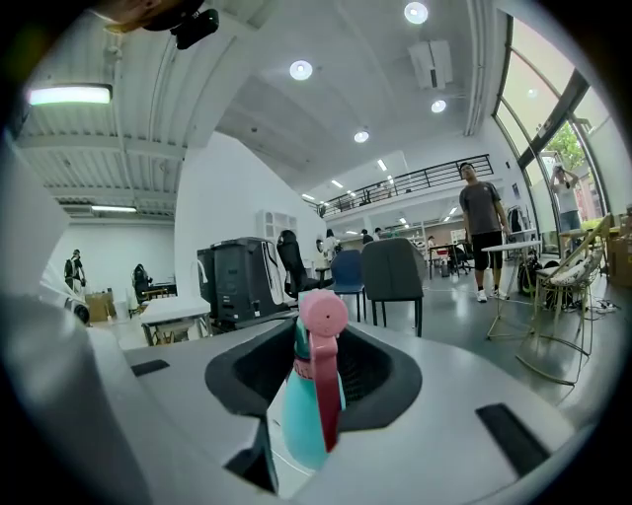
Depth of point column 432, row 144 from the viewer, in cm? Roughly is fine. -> 412 cm
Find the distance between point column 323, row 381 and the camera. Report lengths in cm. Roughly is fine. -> 8 cm
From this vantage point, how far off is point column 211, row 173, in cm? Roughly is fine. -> 217 cm
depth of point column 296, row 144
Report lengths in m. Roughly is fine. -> 5.57 m
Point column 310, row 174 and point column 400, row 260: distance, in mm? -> 7719 mm
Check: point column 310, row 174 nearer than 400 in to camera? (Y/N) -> Y
